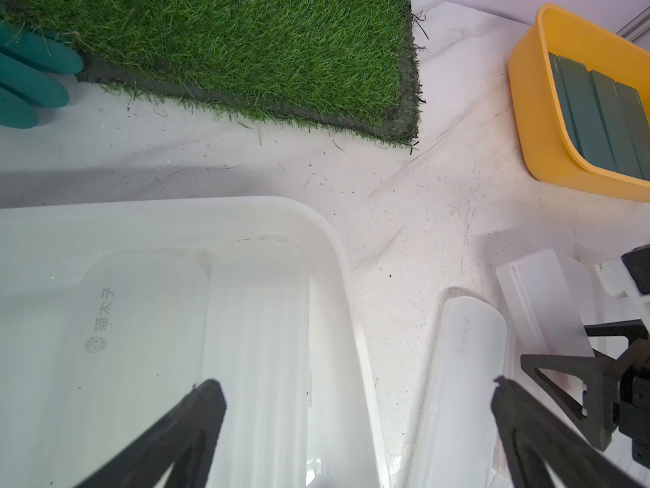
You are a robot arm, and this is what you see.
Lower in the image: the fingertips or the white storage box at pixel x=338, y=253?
the fingertips
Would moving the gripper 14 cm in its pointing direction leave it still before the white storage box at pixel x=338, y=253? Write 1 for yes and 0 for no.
0
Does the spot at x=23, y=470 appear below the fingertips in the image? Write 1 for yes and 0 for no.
1
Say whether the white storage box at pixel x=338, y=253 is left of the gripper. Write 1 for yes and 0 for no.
1
